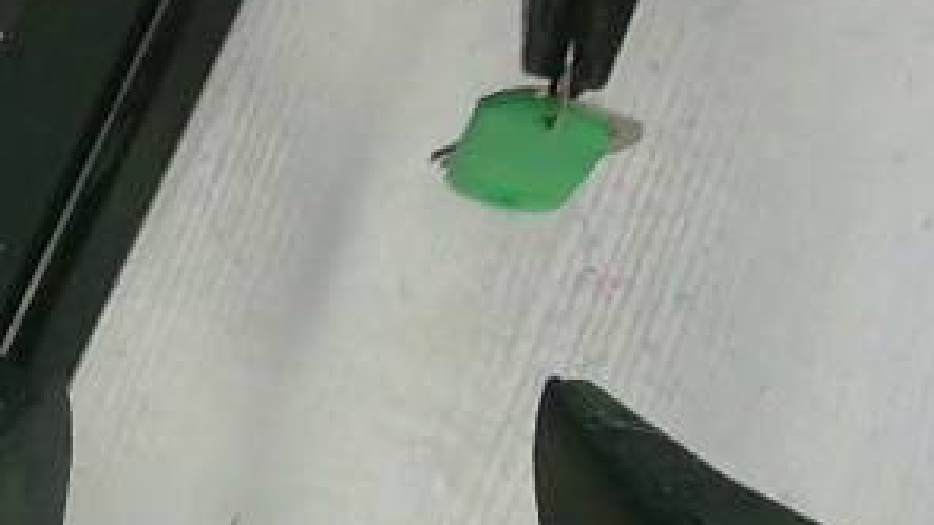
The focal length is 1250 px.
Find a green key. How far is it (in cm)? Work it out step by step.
Location: (530, 150)
Opposite edges: (516, 206), (552, 98)
Size in the image = sqrt((552 - 516)^2 + (206 - 98)^2) = 114 px
True size ≈ 1.7 cm
Distance from the camera = focal length * true size / size in the image = 1250 * 1.7 / 114 = 18.6 cm
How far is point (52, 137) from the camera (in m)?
0.36
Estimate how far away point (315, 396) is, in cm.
34.2
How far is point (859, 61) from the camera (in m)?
0.37
